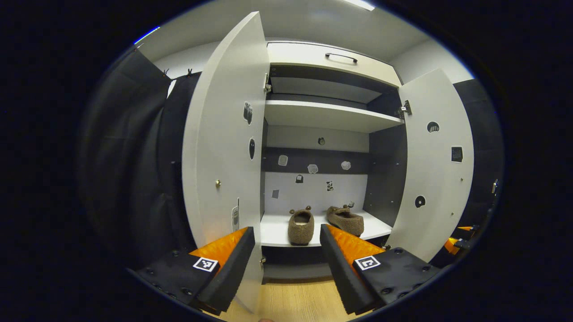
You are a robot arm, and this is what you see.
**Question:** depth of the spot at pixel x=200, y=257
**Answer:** 0.068 metres

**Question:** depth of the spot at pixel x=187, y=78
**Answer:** 0.726 metres

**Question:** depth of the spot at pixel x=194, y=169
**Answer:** 0.094 metres

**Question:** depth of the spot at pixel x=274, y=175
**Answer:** 0.633 metres

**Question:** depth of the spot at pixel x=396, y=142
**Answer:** 0.441 metres

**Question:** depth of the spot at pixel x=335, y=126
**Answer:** 0.584 metres

